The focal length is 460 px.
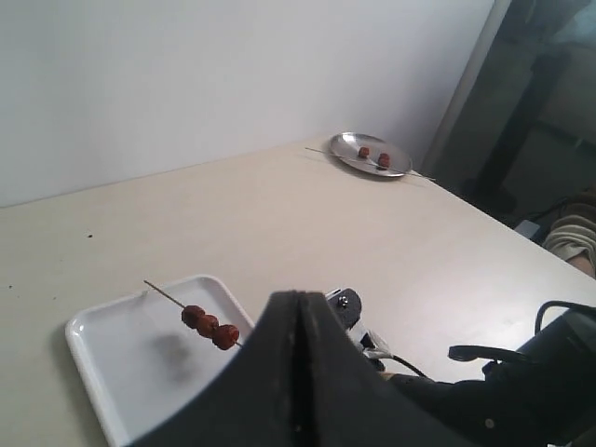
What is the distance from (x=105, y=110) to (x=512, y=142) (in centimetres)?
205.8

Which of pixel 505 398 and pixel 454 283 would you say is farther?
pixel 454 283

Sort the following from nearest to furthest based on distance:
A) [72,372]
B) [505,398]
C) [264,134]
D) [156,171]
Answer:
[505,398]
[72,372]
[156,171]
[264,134]

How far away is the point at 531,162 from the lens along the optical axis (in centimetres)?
223.8

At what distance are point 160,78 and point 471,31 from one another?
3.196ft

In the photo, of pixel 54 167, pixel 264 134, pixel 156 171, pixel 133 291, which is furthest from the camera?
pixel 264 134

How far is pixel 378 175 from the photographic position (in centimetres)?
99.9

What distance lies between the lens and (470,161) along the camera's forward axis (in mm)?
2375

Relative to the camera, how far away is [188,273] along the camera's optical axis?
62.8 cm

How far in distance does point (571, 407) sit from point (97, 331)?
1.507 feet

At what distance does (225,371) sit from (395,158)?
1037 mm

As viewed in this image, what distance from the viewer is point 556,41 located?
1.95 metres

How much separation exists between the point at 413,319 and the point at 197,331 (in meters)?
0.31

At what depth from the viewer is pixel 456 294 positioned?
28.35 inches

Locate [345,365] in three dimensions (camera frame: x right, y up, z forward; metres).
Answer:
(0.009, -0.029, 0.081)

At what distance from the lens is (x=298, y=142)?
104.4cm

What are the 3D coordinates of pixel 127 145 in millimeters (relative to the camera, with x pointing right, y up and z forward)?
(-271, 91, 735)

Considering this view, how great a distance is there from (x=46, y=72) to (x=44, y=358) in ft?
1.15

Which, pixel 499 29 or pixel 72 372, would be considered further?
pixel 499 29

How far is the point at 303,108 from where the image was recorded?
3.240 feet

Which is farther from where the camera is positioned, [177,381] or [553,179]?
[553,179]

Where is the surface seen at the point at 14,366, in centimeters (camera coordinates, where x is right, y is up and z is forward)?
(-28.4, -16.5, 46.6)

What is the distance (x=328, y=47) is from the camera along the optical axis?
0.93 meters
